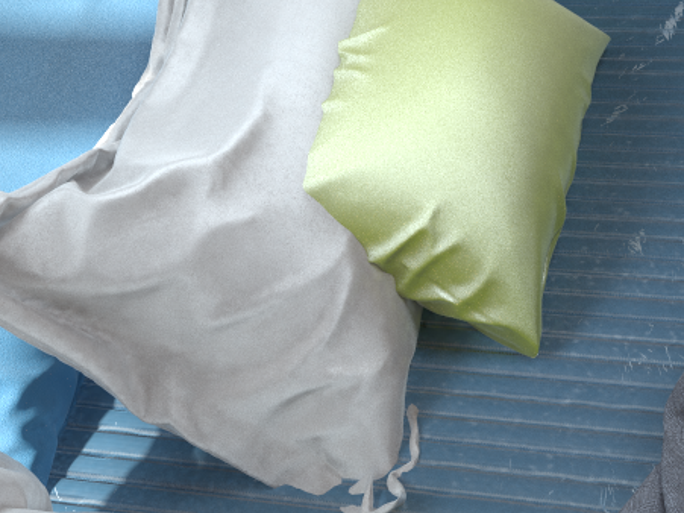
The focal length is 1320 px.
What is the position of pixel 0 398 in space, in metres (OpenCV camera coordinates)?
(-0.32, 0.13, 1.33)

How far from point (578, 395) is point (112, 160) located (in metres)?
0.51

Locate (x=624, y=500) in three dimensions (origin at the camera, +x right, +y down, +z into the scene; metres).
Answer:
(0.25, 0.21, 1.21)

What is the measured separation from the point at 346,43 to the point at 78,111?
318 millimetres

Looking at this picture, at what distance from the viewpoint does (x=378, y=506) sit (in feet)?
4.15

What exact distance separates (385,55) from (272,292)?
28 centimetres

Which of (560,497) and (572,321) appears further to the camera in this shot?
(572,321)

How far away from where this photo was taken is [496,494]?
125 cm

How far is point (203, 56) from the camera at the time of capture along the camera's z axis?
4.57 feet

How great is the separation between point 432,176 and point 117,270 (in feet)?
1.01

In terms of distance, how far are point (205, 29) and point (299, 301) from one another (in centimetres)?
34

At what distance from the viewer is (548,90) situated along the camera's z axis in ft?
4.56

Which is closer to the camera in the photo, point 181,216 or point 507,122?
point 181,216

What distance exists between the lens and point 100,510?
4.37 ft

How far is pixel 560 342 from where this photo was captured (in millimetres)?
1336

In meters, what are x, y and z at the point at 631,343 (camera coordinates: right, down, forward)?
(0.29, 0.09, 1.32)

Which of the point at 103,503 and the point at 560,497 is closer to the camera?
the point at 560,497

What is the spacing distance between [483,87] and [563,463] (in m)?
0.38

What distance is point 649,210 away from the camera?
4.67 feet

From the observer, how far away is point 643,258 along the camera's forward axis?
1.38 metres

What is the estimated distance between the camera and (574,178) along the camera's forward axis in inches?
58.3
